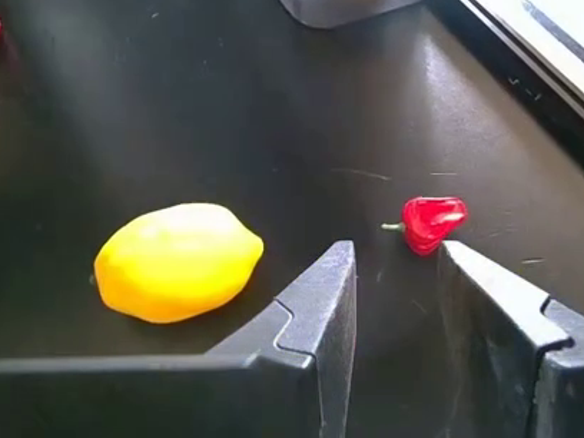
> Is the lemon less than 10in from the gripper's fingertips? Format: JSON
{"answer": true}
